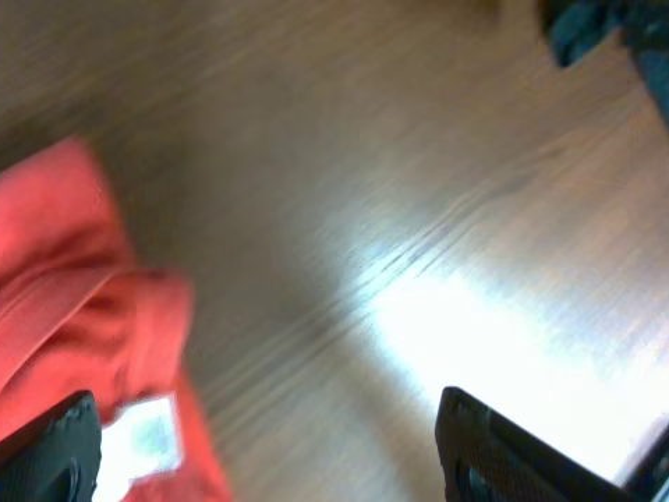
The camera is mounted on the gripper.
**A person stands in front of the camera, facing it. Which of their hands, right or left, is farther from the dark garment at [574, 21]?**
Right.

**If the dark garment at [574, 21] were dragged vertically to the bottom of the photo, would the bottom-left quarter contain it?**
No.

